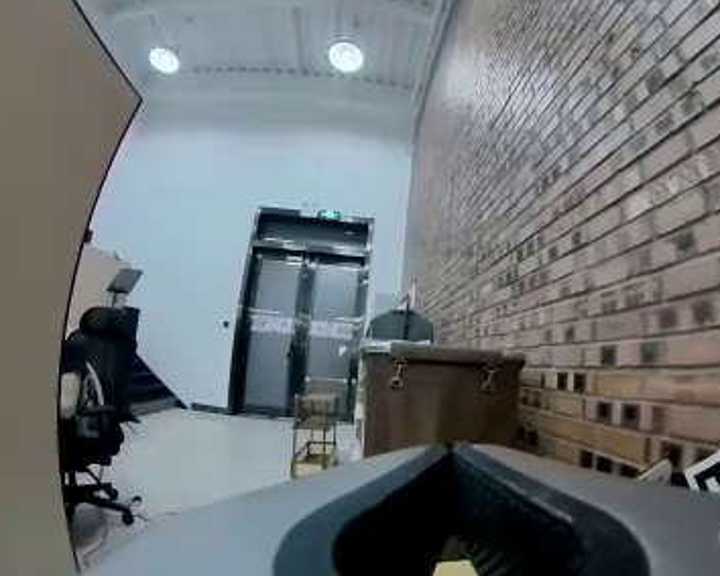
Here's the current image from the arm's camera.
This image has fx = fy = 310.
whether pixel x=481, y=23 is farther from the viewer than pixel x=328, y=277
Return a boolean. false
How far apart, point to point, are pixel x=393, y=318 and pixel x=328, y=277? Spell it out. two hundred sixty-five centimetres
Tell me the distance between the camera and pixel x=422, y=194. Spell it out. three hundred fifty-one centimetres
Looking at this photo, what's the depth of pixel x=255, y=249? Spell it out. four hundred seventy-six centimetres
Does the camera see pixel x=324, y=326 at a greater distance than pixel x=393, y=318? Return a boolean. true
Give me the range from the camera to pixel x=363, y=176. Spell it out. four hundred ninety-four centimetres
